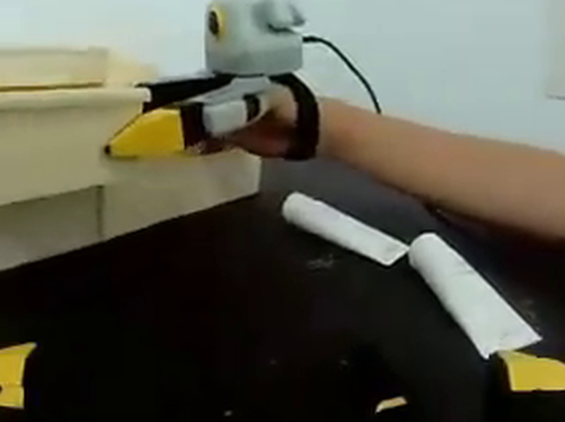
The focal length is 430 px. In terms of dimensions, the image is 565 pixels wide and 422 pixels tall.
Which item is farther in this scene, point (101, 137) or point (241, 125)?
point (241, 125)

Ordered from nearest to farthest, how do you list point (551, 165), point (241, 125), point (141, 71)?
1. point (241, 125)
2. point (551, 165)
3. point (141, 71)

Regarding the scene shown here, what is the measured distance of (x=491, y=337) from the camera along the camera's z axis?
8.19 inches

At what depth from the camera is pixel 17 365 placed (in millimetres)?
90

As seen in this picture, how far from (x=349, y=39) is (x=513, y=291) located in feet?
2.098

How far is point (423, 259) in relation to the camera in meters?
0.282

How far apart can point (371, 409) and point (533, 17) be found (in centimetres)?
70.2

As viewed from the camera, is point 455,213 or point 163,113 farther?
point 455,213

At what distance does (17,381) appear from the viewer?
0.083 m

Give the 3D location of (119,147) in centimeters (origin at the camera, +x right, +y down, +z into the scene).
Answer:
(-9.3, -3.6, 22.8)

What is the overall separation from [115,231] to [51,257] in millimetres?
61

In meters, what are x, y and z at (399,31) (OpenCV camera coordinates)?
(0.223, -0.329, 0.717)

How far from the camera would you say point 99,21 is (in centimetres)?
46.2

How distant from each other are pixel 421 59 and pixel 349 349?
649mm

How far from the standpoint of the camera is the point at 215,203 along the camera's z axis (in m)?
0.424

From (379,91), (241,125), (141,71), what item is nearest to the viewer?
(241,125)

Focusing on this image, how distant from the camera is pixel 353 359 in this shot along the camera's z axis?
201mm

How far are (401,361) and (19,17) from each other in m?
0.480

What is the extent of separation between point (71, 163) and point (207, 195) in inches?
7.98

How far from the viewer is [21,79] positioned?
21.9 centimetres

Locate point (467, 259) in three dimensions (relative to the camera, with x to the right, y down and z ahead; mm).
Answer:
(153, 42, 327)

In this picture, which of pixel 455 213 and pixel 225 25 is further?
pixel 455 213

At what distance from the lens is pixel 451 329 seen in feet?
0.745
